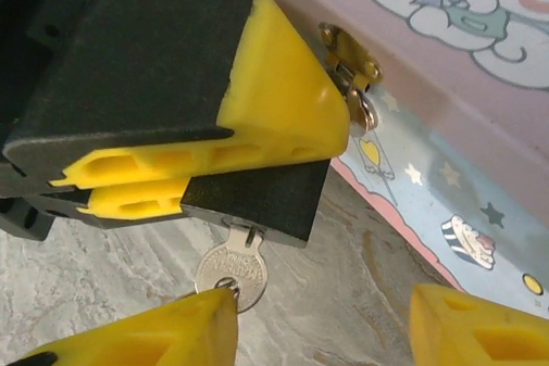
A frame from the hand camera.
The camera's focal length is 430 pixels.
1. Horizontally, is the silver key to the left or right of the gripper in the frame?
left
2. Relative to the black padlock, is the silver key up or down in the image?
down
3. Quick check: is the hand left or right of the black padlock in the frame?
right
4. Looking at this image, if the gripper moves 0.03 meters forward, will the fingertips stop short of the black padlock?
No
